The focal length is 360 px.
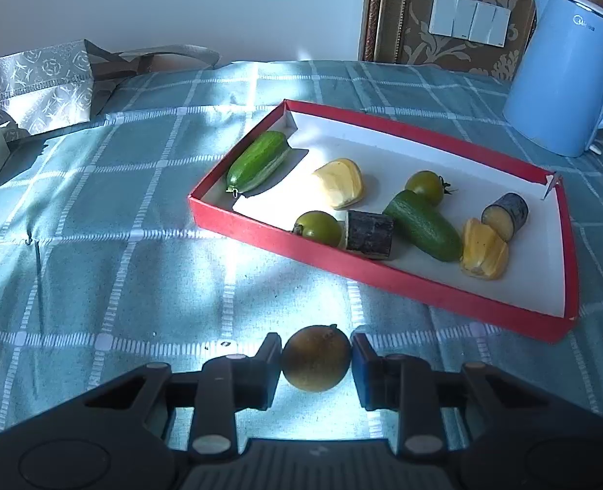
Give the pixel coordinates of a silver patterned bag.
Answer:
(24, 85)

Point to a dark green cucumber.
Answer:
(422, 225)

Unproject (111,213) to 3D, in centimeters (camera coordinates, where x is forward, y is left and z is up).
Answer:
(30.8, 17.9, 3.0)

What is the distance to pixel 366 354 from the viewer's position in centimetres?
11.1

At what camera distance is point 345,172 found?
0.301m

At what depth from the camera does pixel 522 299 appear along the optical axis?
0.251 metres

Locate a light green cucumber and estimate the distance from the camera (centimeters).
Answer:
(258, 163), 31.3 centimeters

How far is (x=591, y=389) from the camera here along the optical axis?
19.9cm

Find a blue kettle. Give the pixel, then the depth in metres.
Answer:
(571, 73), 0.345 metres

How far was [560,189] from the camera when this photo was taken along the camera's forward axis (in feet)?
0.978

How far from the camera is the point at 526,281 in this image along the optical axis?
0.860 ft

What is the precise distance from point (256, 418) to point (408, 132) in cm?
30.6

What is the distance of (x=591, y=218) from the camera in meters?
0.326

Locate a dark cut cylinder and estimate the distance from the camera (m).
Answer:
[370,235], 0.253 m

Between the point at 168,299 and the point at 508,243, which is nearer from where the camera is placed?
the point at 168,299

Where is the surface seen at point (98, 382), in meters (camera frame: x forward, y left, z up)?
(0.200, 0.135, -0.090)

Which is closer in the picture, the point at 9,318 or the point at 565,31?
the point at 9,318

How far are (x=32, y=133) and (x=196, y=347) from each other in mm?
416

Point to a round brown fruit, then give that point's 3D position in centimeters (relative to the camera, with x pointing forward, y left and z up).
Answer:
(316,357), at (13.5, -0.6, -4.3)

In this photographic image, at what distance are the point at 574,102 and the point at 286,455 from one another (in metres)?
0.540

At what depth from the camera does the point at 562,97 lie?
371 mm

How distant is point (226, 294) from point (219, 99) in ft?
1.009

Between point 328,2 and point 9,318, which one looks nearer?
point 9,318
